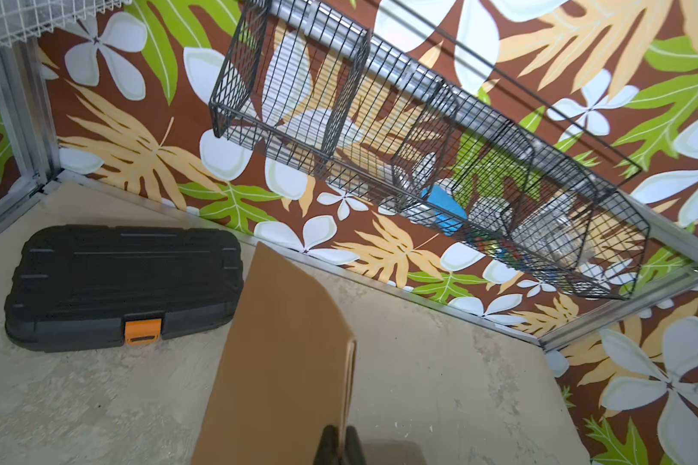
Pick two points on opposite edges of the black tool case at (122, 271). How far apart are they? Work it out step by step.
Real size ≈ 13.9 cm
Edge pixels: (121, 226), (125, 343)
Apparent size = √((125 - 121)² + (343 - 226)²) = 117 px
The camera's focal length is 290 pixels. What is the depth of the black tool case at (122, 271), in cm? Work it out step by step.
Depth = focal length × real size / apparent size = 290 × 13.9 / 117 = 34.5 cm
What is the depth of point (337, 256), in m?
0.62
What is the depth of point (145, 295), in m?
0.35
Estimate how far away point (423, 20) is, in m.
0.33
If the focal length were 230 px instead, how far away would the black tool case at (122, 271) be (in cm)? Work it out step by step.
Depth = focal length × real size / apparent size = 230 × 13.9 / 117 = 27.3 cm
